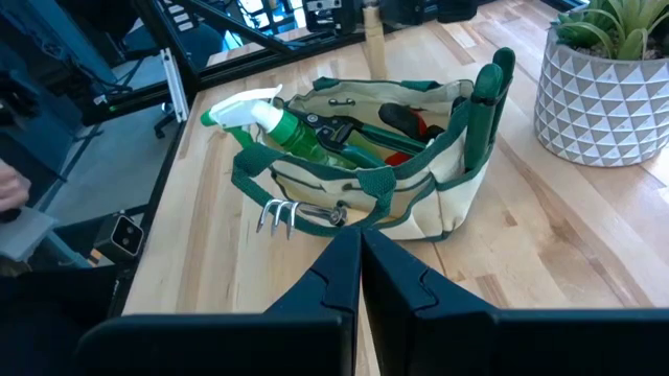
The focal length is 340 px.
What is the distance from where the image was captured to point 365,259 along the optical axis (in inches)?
3.60

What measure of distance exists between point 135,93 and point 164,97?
3.24 inches

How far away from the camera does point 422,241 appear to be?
13.97 inches

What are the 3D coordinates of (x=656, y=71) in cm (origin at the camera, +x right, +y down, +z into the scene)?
(26.5, -9.4, 27.4)

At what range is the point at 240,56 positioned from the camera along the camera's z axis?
76.9 centimetres

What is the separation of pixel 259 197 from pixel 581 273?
285 millimetres

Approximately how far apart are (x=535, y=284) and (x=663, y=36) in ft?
0.745

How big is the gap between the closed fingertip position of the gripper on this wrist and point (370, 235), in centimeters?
1.3

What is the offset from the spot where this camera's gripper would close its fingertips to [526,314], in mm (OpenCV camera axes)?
(10, -5, -73)

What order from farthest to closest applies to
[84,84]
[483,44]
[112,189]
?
[112,189] > [84,84] > [483,44]

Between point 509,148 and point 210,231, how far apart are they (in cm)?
39.0

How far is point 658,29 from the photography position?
0.891ft

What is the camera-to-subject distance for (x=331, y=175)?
0.913 ft

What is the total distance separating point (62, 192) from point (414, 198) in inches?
107.77

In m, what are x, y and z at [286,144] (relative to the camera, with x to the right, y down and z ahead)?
(-0.043, -0.040, 0.323)

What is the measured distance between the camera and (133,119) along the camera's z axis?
9.015ft

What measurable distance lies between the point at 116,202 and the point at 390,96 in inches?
85.60

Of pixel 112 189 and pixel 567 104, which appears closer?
pixel 567 104

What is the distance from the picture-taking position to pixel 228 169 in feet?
1.727

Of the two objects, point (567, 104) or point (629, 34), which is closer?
point (629, 34)

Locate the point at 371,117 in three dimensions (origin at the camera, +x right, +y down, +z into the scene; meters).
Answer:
(0.037, -0.066, 0.320)

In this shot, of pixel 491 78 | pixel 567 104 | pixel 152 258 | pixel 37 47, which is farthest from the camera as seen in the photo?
pixel 37 47

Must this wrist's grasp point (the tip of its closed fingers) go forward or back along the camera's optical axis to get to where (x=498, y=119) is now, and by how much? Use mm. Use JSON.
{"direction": "forward", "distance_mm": 145}

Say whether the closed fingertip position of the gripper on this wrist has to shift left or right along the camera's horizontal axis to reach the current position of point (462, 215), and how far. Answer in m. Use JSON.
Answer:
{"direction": "right", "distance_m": 0.109}

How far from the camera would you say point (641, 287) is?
0.898 ft

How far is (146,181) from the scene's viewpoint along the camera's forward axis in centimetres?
208.6

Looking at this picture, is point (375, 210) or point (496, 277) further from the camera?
point (496, 277)
